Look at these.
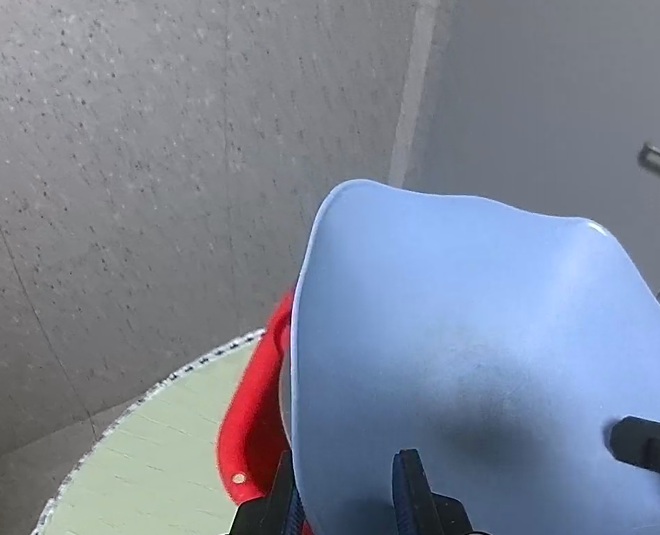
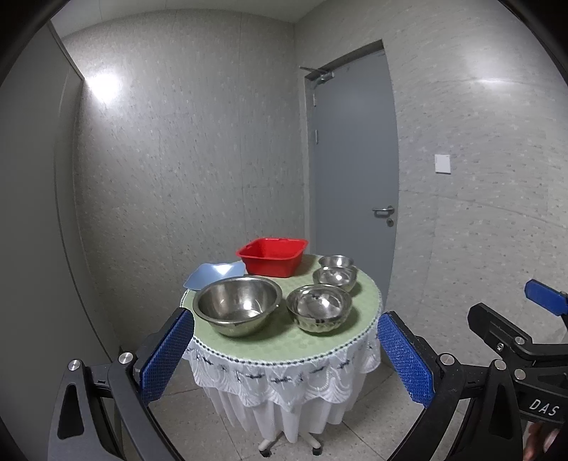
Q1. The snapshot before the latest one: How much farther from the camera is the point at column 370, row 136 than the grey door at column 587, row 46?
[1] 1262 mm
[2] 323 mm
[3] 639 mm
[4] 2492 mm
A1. 2

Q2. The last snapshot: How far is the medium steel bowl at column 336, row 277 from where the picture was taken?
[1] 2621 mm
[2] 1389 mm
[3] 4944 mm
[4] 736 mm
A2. 4

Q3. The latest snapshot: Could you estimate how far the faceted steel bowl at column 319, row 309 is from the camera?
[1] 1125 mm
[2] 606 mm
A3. 2

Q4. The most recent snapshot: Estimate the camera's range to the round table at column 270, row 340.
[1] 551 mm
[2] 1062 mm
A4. 1

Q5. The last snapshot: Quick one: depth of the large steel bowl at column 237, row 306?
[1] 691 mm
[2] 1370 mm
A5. 1

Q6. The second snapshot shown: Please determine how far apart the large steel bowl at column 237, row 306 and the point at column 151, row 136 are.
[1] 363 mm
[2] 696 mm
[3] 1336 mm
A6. 3

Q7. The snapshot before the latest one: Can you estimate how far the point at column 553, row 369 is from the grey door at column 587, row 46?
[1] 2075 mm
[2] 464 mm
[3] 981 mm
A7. 3

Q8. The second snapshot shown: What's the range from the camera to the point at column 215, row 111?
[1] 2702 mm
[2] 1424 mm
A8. 2

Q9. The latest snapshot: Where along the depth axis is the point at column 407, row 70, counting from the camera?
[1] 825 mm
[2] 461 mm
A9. 1

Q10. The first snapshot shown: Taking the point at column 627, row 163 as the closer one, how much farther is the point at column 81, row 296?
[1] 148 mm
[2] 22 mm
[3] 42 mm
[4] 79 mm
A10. 1

